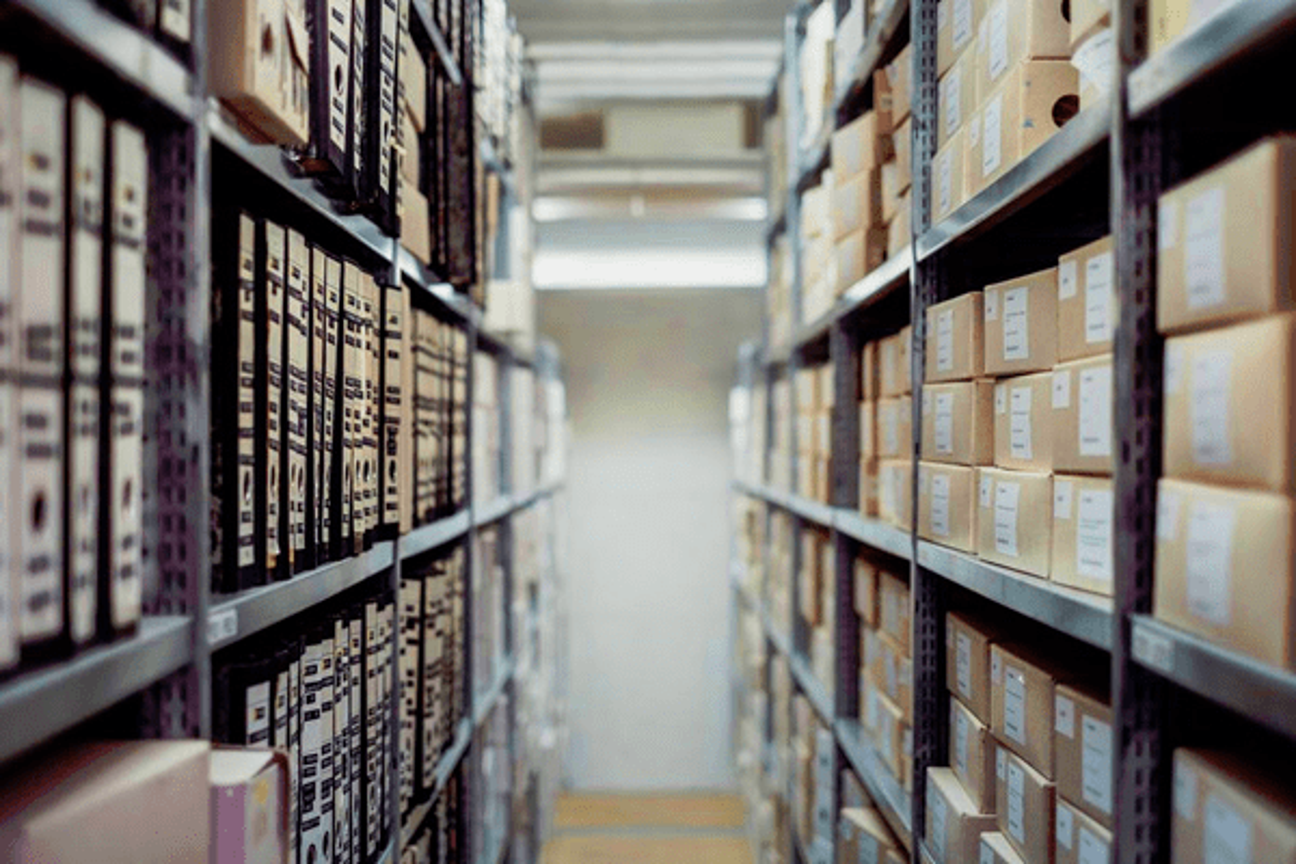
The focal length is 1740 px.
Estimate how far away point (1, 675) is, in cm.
100.6
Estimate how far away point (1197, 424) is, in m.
1.17
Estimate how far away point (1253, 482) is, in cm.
111.6
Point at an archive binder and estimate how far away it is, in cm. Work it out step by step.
Pixel: (42, 359)
Edge pixels: (37, 83), (37, 649)
Apparent span = 649 − 83 = 566 px
Real span ≈ 33.4 cm
Depth = focal length × real span / apparent span = 1740 × 33.4 / 566 = 102.7 cm
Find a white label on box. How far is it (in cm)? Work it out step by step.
Pixel: (1210, 562)
Edge pixels: (1208, 502), (1212, 623)
Apparent span = √((1212 − 1208)² + (623 − 502)²) = 121 px
Real span ≈ 8.0 cm
Depth = focal length × real span / apparent span = 1740 × 8.0 / 121 = 115.0 cm
